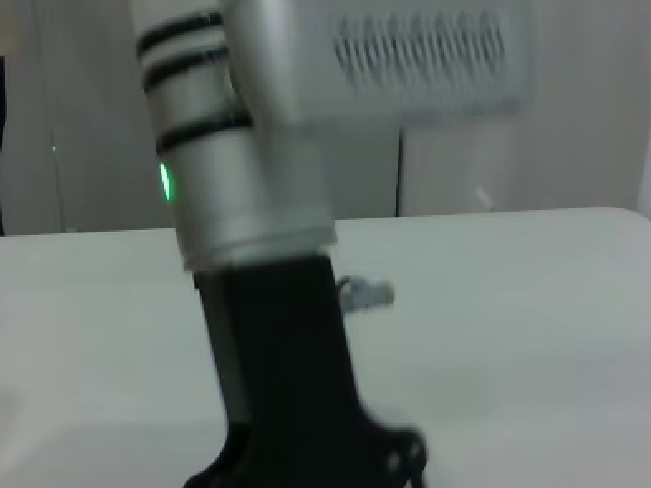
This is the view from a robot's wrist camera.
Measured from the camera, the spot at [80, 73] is 163cm away.
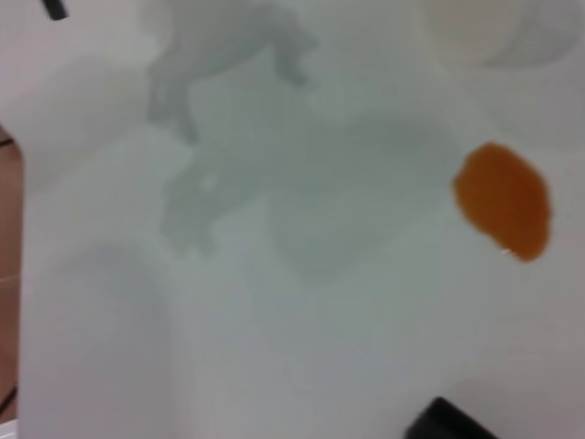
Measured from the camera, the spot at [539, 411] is 26cm away.
